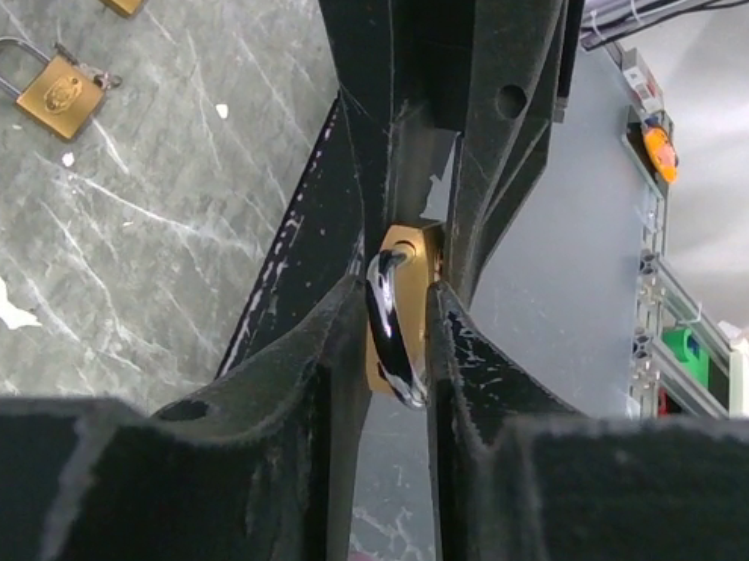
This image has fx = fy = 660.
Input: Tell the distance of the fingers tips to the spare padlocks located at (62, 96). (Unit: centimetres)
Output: I estimate 28.3 centimetres.
